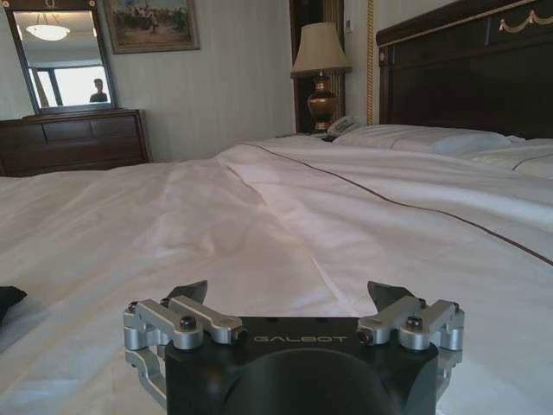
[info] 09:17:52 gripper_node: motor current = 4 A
### Depth estimate for pixel (392, 217), please.
0.475 metres

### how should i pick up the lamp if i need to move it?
by its base, not the shade

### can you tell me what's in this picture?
a black and silver gripper is held over a bed with white covers, with a lamp, a phone, a dark dresser, a mirror and a framed picture in the background.

### Find which of the bed at (260, 217) and pixel (291, 111) lies farther from the camera.
pixel (291, 111)

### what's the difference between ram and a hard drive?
ram holds data temporarily while the computer is running, while a hard drive keeps it even when the power is off.

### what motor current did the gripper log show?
4 A

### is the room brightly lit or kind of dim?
kind of dim, soft light

### So which is further, pixel (206, 36) or pixel (219, 170)?
pixel (206, 36)

